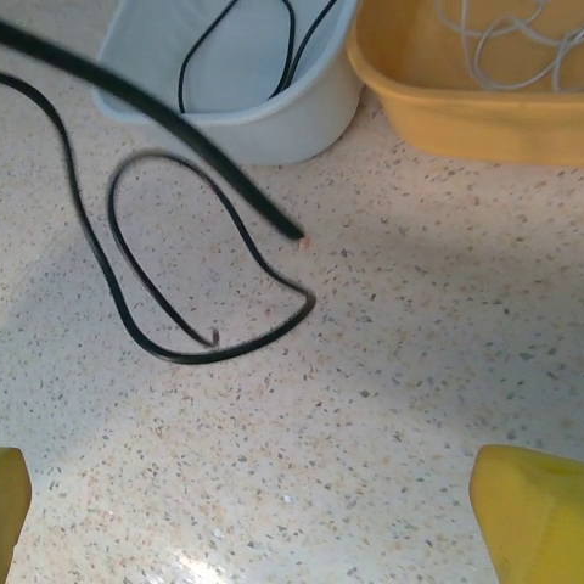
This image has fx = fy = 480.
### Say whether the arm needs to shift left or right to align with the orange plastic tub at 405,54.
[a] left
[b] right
b

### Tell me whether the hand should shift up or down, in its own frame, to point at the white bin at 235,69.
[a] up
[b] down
a

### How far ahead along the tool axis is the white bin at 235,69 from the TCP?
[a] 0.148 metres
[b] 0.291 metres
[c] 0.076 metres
b

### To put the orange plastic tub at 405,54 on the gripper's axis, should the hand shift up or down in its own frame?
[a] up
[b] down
a

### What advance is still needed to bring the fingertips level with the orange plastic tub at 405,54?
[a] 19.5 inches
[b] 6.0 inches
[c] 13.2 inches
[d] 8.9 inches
d

